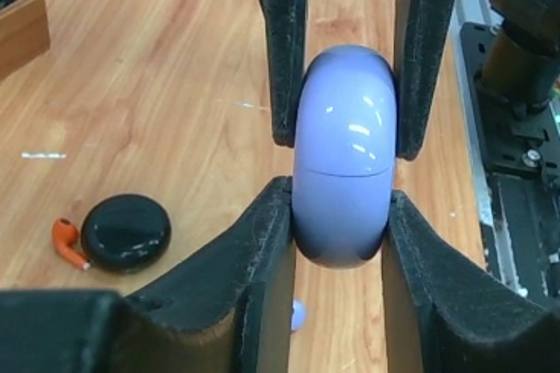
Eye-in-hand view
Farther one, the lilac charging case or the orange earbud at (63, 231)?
orange earbud

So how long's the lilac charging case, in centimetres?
4.5

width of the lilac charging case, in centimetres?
2.0

